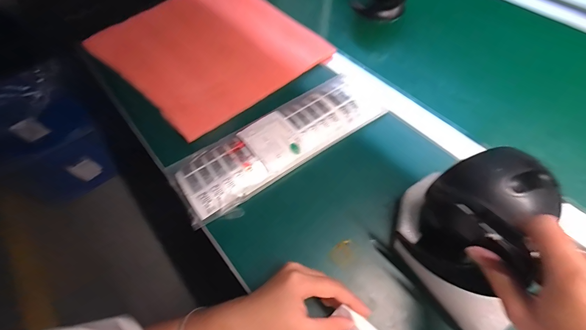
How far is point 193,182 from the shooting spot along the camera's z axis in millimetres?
386

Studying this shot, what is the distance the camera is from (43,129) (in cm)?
93.6

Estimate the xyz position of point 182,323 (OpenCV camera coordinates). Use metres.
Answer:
(-0.134, 0.193, 0.335)

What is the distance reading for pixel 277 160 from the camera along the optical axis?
410mm

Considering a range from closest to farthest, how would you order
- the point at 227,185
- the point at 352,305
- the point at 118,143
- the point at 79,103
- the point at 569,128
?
the point at 352,305 < the point at 227,185 < the point at 569,128 < the point at 79,103 < the point at 118,143

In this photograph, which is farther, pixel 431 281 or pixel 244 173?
pixel 244 173

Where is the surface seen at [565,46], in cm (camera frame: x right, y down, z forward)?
(58.4, -25.5, 59.1)

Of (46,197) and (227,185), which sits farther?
(46,197)

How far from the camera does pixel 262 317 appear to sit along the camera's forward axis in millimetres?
281

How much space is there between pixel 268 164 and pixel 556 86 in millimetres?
684

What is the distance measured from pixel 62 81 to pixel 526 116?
4.208ft

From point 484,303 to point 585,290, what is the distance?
5.41 inches

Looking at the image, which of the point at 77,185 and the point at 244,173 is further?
the point at 77,185

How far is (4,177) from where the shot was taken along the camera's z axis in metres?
0.935

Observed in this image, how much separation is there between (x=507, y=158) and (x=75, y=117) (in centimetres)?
119.1

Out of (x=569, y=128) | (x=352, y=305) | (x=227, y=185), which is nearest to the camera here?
(x=352, y=305)

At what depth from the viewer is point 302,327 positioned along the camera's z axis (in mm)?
274

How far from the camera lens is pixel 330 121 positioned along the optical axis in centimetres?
43.5

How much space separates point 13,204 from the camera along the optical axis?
109.0cm

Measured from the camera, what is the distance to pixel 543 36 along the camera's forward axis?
59.9cm

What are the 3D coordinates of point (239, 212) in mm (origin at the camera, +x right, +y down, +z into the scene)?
(-76, 67, 389)

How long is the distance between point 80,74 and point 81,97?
0.117 m

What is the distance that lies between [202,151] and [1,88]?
31.63 inches
